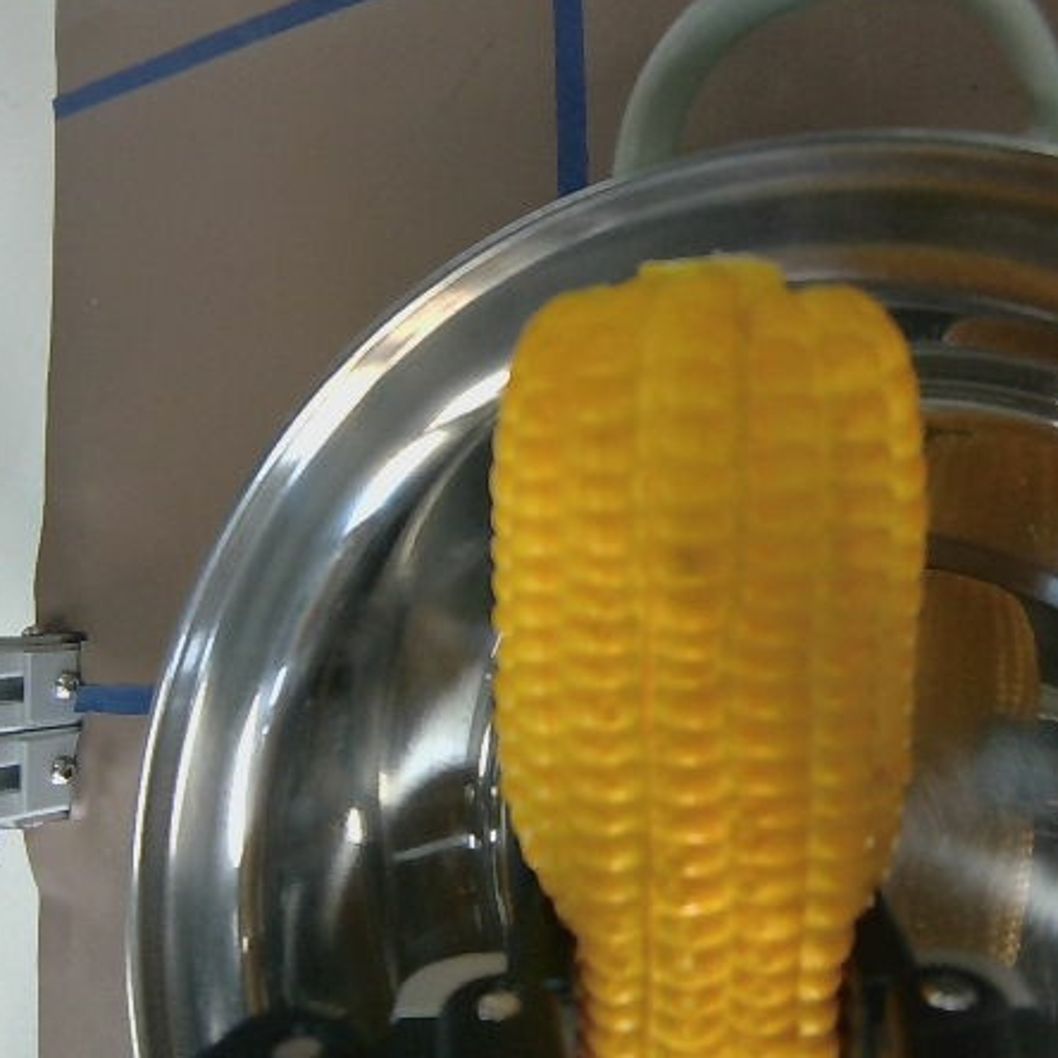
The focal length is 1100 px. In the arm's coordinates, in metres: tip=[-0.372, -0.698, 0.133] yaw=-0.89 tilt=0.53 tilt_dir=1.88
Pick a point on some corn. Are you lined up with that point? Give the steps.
Corn: at (708, 475)
Spot straight below the gripper: (902, 774)
Offset right in the image ≈ 0.027 m, after correcting for the viewing angle (in raw pixels, the point is left of the landing spot)
Offset up in the image ≈ 0.057 m
Image right, in the arm's axes = (cos(yaw), sin(yaw)) = (cos(-0.89), sin(-0.89)) = (0.629, -0.777)
Image up, in the arm's axes = (-sin(yaw), cos(yaw)) = (0.777, 0.629)
Move = offset right * image right + offset up * image up = 0.027 * (0.629, -0.777) + 0.057 * (0.777, 0.629) = (0.061, 0.015) m
Target = tip + move = (-0.372, -0.698) + (0.061, 0.015) = (-0.311, -0.683) m
Distance to move = sqrt(0.061^2 + 0.015^2) = 0.063 m
Lined up (within 0.02 m)? 0.063 >= 0.02, so no
